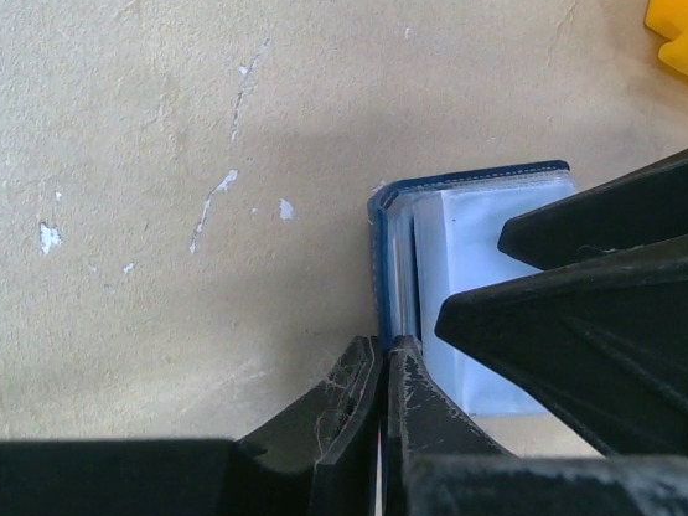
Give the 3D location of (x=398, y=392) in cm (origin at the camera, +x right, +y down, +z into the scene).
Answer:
(1.0, 2.5, 9.8)

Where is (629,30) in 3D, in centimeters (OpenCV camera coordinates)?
(13.6, -10.9, 23.8)

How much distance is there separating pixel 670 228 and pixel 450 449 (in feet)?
0.399

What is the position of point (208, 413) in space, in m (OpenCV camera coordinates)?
(-0.046, 0.054, 0.192)

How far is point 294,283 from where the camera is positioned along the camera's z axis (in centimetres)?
19.7

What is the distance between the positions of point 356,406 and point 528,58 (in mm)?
186

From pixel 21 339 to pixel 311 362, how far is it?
0.091m

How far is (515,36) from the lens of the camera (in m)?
0.216

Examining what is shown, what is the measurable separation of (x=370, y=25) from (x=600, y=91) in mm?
119

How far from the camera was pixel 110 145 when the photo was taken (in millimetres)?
171

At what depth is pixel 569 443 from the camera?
259 millimetres

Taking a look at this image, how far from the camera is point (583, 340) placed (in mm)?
118

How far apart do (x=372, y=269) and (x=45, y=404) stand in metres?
0.114

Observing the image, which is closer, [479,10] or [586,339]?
[586,339]

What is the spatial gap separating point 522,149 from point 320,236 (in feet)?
0.323

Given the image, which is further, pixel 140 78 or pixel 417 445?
pixel 140 78

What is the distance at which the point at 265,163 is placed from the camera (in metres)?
0.188

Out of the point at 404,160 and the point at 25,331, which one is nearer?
the point at 25,331

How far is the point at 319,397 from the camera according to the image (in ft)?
0.320

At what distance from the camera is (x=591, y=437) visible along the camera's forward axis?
0.119 metres

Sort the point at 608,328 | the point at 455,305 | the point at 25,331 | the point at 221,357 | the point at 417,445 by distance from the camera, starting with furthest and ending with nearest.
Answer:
the point at 221,357, the point at 25,331, the point at 455,305, the point at 608,328, the point at 417,445

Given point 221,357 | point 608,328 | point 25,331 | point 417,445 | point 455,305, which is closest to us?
point 417,445

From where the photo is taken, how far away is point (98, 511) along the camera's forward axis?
0.032 metres
